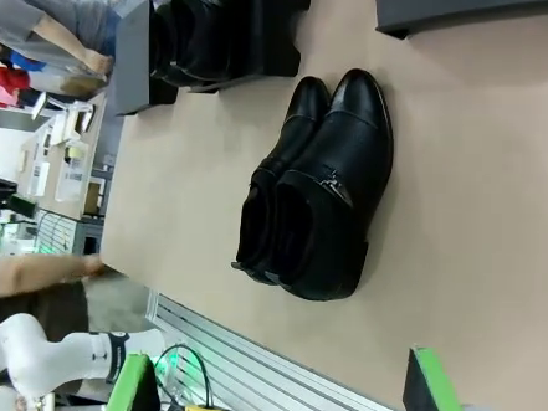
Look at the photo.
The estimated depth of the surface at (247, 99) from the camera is 0.742m.
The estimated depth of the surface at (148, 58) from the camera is 0.912m.
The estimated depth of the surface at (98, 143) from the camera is 1.964m.
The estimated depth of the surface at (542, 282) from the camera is 0.340m.
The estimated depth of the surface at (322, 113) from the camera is 0.555m.
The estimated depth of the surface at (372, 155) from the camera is 0.480m.
